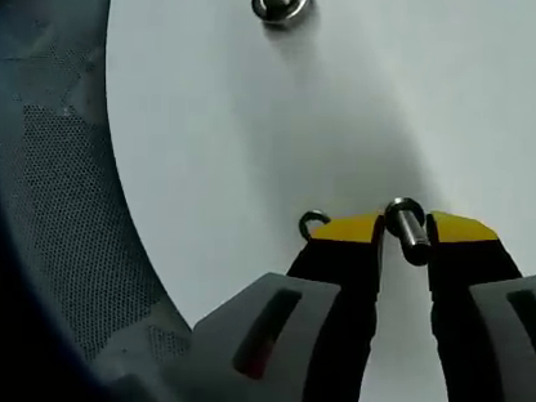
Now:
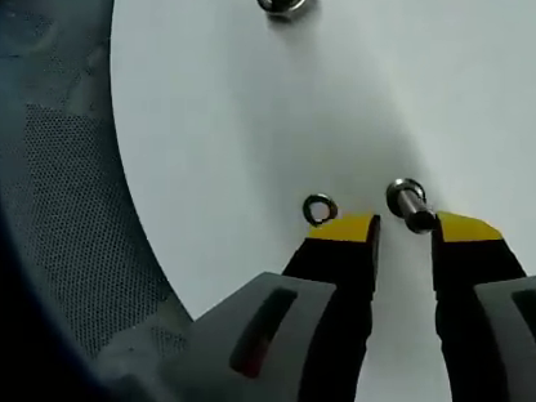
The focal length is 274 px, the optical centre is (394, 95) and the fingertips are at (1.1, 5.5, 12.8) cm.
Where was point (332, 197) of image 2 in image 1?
[328, 212]
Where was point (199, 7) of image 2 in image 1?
[195, 11]
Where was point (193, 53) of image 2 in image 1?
[189, 59]
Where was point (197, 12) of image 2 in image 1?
[193, 16]
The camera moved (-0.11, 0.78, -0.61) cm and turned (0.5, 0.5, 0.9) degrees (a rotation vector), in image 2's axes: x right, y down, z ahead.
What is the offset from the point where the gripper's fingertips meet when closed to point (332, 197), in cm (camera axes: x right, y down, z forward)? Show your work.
In image 1: (328, 212)
Lens distortion: too large to triangulate
Depth ~ 13.3 cm
Right of the camera ~ -3.2 cm
Down from the camera ~ 5.3 cm
Offset = (right, down, depth) - fingertips = (-3.2, 5.3, 13.3) - (1.1, 5.5, 12.8) = (-4.3, -0.2, 0.5) cm
Would the fingertips close on that exact spot? maybe
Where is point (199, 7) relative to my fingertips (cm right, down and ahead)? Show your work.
In image 1: (195, 11)
Lens distortion: too large to triangulate
Depth ~ 15.3 cm
Right of the camera ~ -14.1 cm
Down from the camera ~ -6.4 cm
Offset = (right, down, depth) - fingertips = (-14.1, -6.4, 15.3) - (1.1, 5.5, 12.8) = (-15.2, -11.9, 2.5) cm
Would the fingertips close on that exact spot? no
